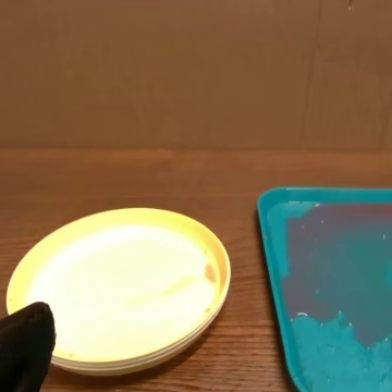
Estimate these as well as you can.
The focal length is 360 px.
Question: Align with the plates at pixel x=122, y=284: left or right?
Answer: Left.

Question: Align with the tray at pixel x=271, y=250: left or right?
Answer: Right.

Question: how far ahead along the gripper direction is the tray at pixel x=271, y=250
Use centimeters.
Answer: 24.0cm.

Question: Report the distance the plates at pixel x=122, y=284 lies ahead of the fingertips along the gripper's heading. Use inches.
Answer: 7.2in.

